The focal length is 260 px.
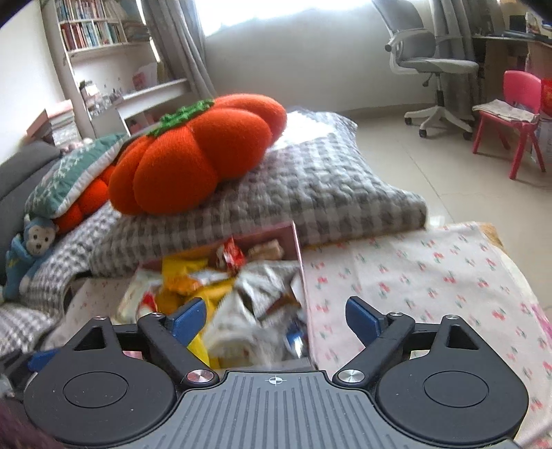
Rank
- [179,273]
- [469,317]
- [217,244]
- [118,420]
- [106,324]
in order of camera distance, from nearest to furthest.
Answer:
1. [118,420]
2. [106,324]
3. [469,317]
4. [179,273]
5. [217,244]

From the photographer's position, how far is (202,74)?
1.650 m

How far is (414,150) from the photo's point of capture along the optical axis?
1.237 metres

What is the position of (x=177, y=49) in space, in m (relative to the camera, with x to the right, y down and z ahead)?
(-0.774, -1.466, 1.497)

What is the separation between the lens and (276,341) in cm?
21.9

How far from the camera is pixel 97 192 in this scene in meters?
0.631

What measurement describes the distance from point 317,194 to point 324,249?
7.8 cm

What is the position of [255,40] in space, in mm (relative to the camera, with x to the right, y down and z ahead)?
(-167, -1558, 1583)

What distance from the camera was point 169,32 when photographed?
1.437 m

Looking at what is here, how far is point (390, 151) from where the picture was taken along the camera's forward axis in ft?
4.252

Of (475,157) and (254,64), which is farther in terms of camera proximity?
(254,64)

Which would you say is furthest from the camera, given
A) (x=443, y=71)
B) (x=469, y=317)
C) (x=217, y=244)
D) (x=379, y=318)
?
(x=443, y=71)

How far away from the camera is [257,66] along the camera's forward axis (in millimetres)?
1722

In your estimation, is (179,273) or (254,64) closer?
(179,273)

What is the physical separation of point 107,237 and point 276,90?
6.113 ft

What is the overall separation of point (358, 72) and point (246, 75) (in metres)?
0.903

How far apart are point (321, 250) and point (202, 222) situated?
0.608 ft

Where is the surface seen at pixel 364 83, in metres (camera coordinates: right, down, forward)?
(0.705, -1.244, 1.712)

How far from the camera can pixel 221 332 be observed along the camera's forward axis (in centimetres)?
22.4

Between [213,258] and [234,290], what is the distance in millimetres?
102

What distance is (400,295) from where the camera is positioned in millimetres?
253

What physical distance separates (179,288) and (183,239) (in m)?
0.136

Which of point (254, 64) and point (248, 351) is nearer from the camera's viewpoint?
point (248, 351)
